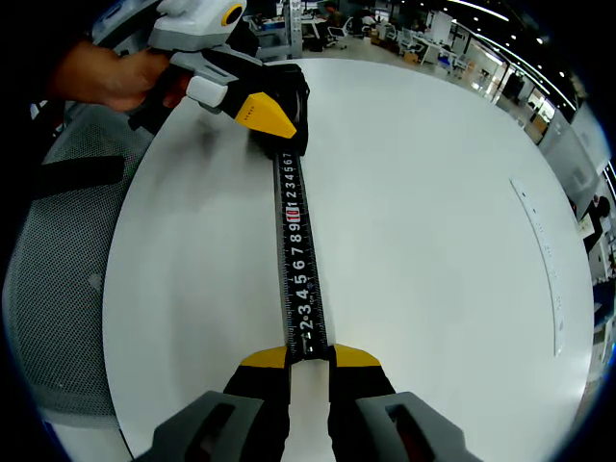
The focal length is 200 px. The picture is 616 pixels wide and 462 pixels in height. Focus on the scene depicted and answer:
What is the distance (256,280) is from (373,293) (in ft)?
0.287

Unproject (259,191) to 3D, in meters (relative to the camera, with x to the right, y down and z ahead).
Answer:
(-0.047, -0.049, 0.176)

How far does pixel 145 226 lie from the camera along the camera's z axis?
0.533 ft

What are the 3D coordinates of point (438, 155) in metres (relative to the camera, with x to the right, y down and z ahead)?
(0.163, -0.115, 0.206)

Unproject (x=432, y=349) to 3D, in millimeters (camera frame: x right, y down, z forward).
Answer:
(96, 83, 125)

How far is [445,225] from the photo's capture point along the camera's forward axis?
0.167 m

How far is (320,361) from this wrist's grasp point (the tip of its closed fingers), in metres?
0.018

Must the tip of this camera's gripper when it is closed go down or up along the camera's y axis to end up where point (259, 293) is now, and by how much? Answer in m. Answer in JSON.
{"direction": "up", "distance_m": 0.027}

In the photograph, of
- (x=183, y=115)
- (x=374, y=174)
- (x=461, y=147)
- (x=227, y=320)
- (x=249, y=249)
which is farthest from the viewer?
(x=183, y=115)

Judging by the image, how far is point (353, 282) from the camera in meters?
0.146

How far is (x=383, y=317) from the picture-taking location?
5.38 inches

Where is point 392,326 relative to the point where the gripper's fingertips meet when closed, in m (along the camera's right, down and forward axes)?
(0.056, -0.002, 0.008)

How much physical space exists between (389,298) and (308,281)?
0.215ft

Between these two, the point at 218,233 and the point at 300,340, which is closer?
the point at 300,340

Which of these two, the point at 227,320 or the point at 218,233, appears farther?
the point at 218,233

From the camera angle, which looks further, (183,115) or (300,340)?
(183,115)

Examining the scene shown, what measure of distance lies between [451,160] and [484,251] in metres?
0.129

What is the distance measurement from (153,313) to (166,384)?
2.52 inches

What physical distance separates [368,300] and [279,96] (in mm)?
189

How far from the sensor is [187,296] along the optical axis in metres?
0.138

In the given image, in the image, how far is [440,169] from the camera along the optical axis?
0.196 meters

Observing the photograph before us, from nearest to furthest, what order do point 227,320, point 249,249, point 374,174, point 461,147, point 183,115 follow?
point 227,320, point 249,249, point 374,174, point 461,147, point 183,115

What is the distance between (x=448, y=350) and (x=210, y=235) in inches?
8.81

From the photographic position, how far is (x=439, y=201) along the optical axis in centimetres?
17.7

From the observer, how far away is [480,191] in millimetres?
189

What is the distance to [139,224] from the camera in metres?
0.163

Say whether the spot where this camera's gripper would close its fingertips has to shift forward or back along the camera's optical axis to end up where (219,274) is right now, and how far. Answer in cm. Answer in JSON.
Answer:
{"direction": "forward", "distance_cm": 2.1}
